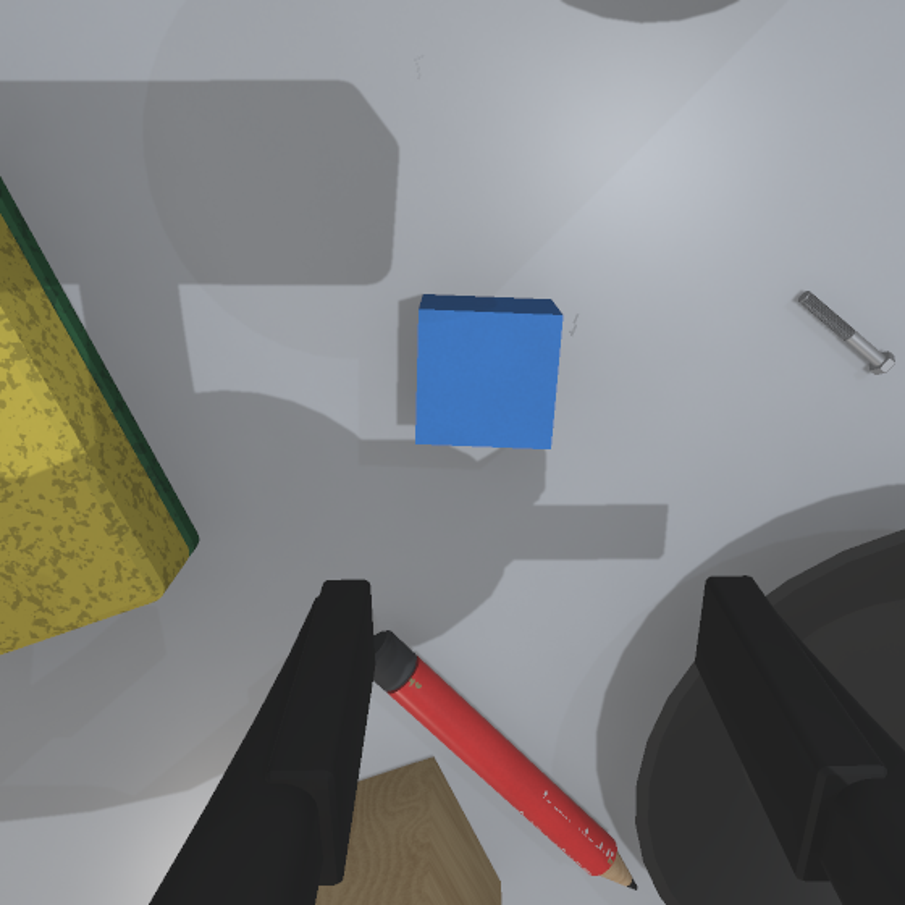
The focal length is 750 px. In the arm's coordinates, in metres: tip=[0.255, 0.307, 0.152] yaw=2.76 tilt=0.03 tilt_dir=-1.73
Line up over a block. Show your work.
Block: pixel (487, 370)
Going straight down, the gripper lands at: (502, 429)
Error right in the picture ≈ -0.004 m
Error up in the picture ≈ 0.018 m
Picture right, in the arm's axes = (cos(yaw), sin(yaw)) = (cos(2.76), sin(2.76)) = (-0.928, 0.372)
Picture up, in the arm's axes = (-sin(yaw), cos(yaw)) = (-0.372, -0.928)
Move = error right × picture right + error up × picture up = -0.004 × (-0.928, 0.372) + 0.018 × (-0.372, -0.928) = (-0.003, -0.018) m
Target = tip + move = (0.255, 0.307) + (-0.003, -0.018) = (0.252, 0.289) m
Length of the move = √((-0.003)² + (-0.018)²) = 0.018 m
Already lined up (within 0.02 m)? 0.018 < 0.02, so yes
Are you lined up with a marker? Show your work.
Marker: pixel (495, 758)
Going straight down, the gripper lands at: (502, 429)
Error right in the picture ≈ -0.002 m
Error up in the picture ≈ -0.084 m
Picture right, in the arm's axes = (cos(yaw), sin(yaw)) = (cos(2.76), sin(2.76)) = (-0.928, 0.372)
Picture up, in the arm's axes = (-sin(yaw), cos(yaw)) = (-0.372, -0.928)
Move = error right × picture right + error up × picture up = -0.002 × (-0.928, 0.372) + (-0.084) × (-0.372, -0.928) = (0.033, 0.077) m
Target = tip + move = (0.255, 0.307) + (0.033, 0.077) = (0.288, 0.384) m
Length of the move = √(0.033² + 0.077²) = 0.084 m
Lined up (within 0.02 m)? 0.084 ≥ 0.02, so no
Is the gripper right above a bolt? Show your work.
Bolt: pixel (849, 335)
Going straight down, the gripper lands at: (502, 429)
Error right in the picture ≈ 0.073 m
Error up in the picture ≈ 0.021 m
Picture right, in the arm's axes = (cos(yaw), sin(yaw)) = (cos(2.76), sin(2.76)) = (-0.928, 0.372)
Picture up, in the arm's axes = (-sin(yaw), cos(yaw)) = (-0.372, -0.928)
Move = error right × picture right + error up × picture up = 0.073 × (-0.928, 0.372) + 0.021 × (-0.372, -0.928) = (-0.076, 0.008) m
Target = tip + move = (0.255, 0.307) + (-0.076, 0.008) = (0.179, 0.315) m
Length of the move = √((-0.076)² + 0.008²) = 0.076 m
Lined up (within 0.02 m)? 0.076 ≥ 0.02, so no
